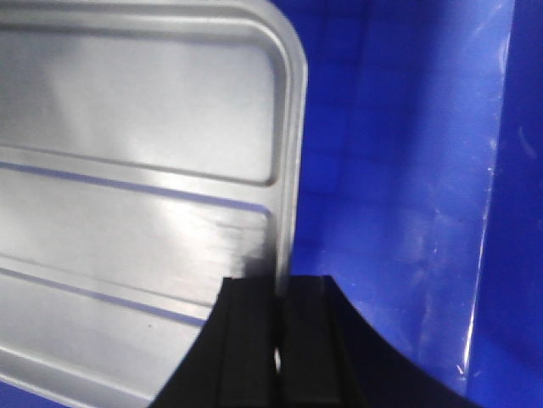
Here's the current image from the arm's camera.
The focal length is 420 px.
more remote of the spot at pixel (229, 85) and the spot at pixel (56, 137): the spot at pixel (56, 137)
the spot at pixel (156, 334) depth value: 14.6 centimeters
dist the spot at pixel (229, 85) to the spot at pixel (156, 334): 8.8 centimeters
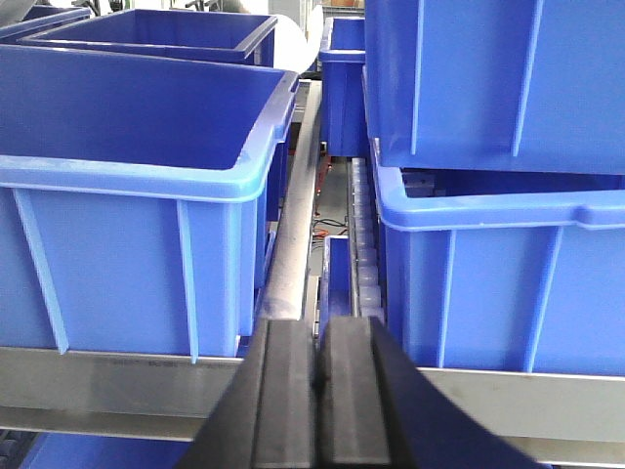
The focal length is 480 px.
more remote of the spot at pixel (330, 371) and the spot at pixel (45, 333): the spot at pixel (45, 333)
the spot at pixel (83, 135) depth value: 62.1 centimeters
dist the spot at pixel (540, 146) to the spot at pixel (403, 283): 13.3 centimeters
